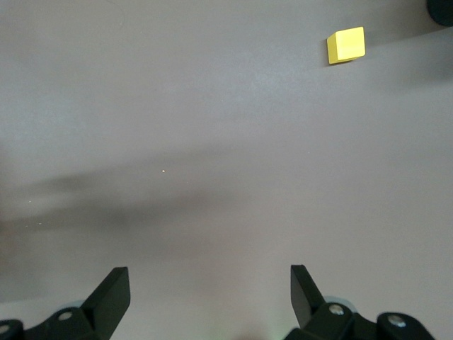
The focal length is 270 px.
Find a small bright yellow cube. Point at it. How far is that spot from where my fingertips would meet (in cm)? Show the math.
Where the fingertips would meet: at (210, 270), depth ≈ 16.4 cm
Small bright yellow cube: at (345, 44), depth ≈ 49.0 cm
Ahead = object depth − fingertip depth = 49.0 − 16.4 = 32.6 cm
Right of the fingertips ≈ 22.2 cm
Down from the fingertips ≈ -28.9 cm
Distance = √(ahead² + right² + down²) = √(32.6² + 22.2² + (-28.9)²) = 48.9 cm
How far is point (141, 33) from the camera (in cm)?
53.5
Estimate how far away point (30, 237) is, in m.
0.623
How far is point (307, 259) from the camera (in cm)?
62.1
